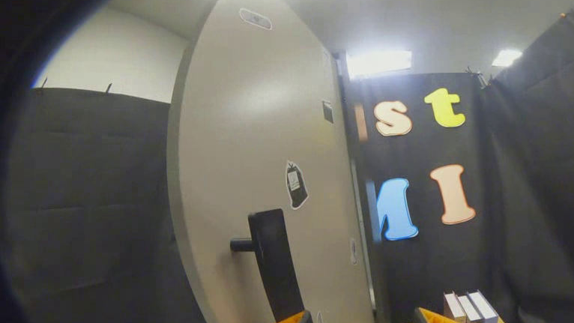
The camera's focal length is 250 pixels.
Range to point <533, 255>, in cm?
52.7 centimeters

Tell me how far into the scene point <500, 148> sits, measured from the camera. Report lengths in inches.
33.6 inches

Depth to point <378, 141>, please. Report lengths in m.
1.085 meters

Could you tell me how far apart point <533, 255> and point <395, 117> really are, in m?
0.978 meters

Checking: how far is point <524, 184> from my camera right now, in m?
0.672 meters

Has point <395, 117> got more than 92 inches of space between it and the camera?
No

